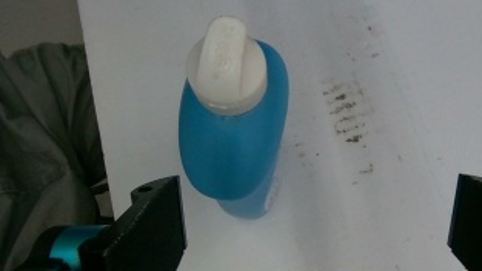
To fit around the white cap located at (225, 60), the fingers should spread 3.2 cm.
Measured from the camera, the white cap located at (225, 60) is 12.8 cm away.
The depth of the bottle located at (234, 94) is 13.2 cm.
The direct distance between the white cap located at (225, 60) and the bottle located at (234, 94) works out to 1.3 cm.
